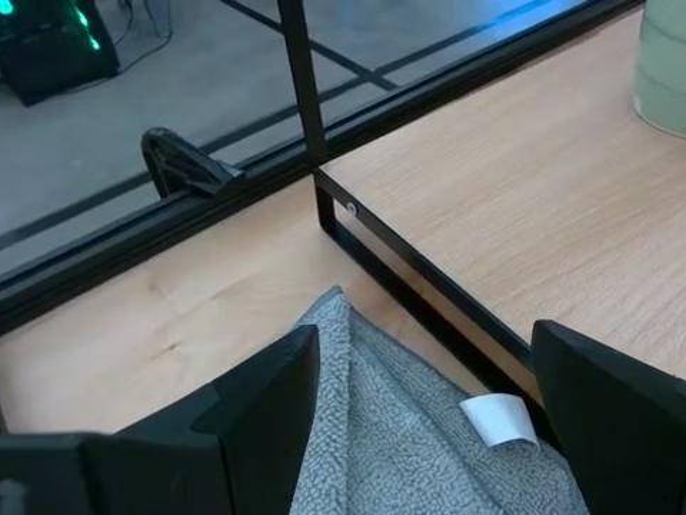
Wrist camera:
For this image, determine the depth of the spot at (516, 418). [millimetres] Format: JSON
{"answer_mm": 171}
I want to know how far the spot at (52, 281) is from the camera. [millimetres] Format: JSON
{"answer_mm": 247}
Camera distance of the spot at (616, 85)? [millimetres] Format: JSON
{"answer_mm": 280}
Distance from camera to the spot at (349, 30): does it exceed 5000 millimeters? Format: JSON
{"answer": false}
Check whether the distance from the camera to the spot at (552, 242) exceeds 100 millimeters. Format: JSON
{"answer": true}
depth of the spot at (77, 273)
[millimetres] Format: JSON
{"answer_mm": 254}
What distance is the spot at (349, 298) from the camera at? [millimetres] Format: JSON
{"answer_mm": 240}
